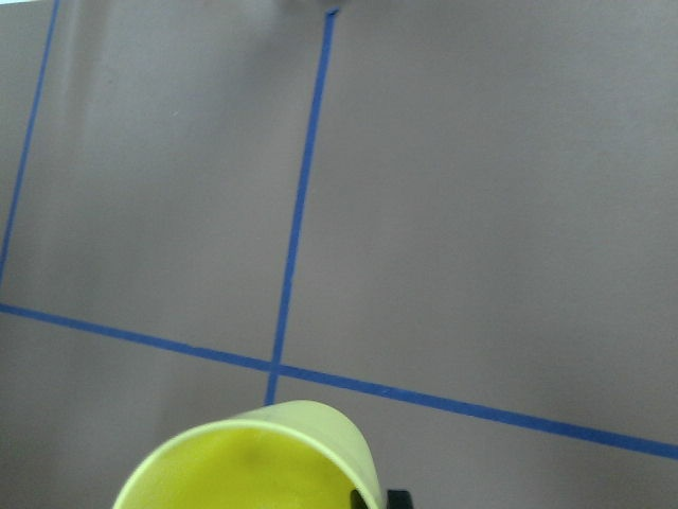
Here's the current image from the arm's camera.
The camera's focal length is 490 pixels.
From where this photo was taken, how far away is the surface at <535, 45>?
about 41.9 centimetres
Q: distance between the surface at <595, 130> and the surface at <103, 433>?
about 56.3 centimetres
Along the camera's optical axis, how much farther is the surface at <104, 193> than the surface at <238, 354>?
about 8.6 centimetres
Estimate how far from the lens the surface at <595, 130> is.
about 39.5 centimetres
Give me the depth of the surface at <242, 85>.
about 51.9 centimetres
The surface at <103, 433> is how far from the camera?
about 52.6 centimetres
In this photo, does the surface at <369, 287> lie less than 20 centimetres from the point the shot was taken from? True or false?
false
